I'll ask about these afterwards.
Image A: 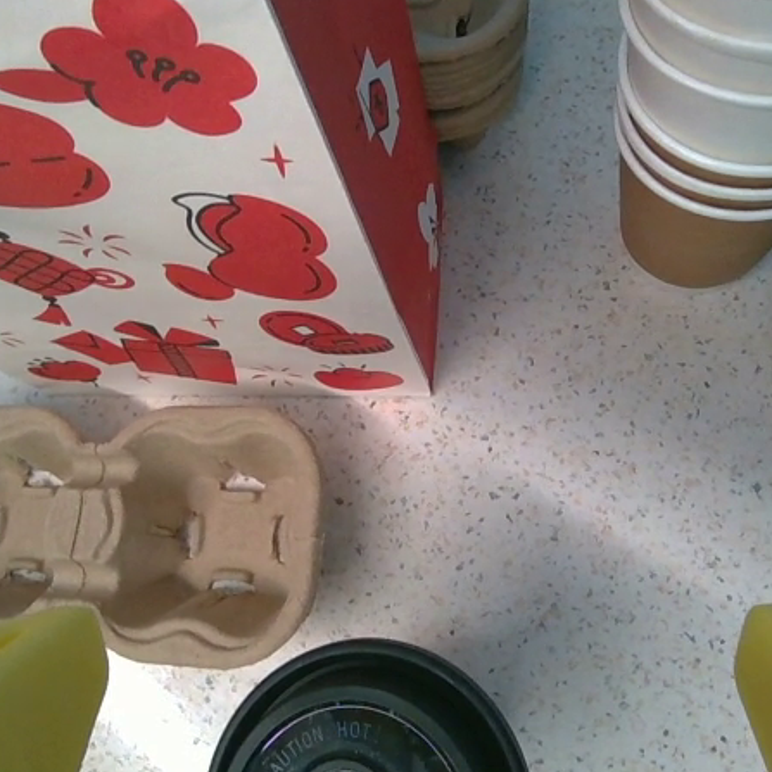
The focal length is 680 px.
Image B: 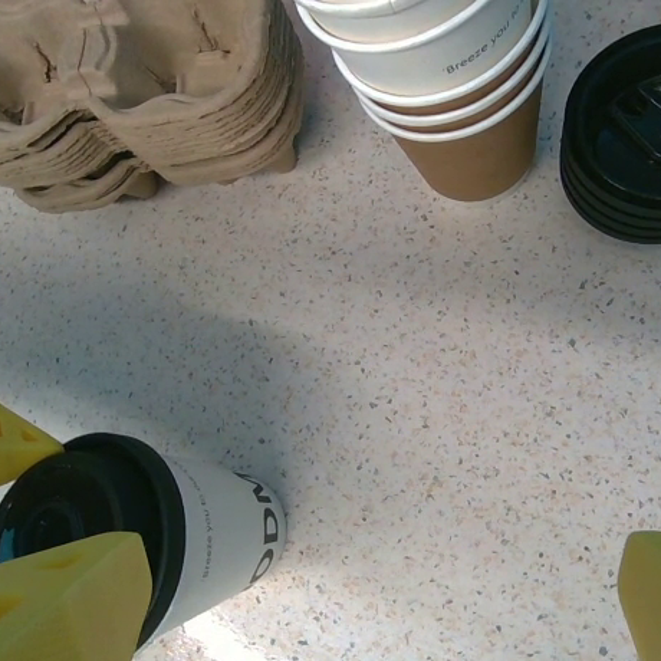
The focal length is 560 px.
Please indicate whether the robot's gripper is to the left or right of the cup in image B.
right

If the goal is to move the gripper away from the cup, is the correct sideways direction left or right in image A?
left

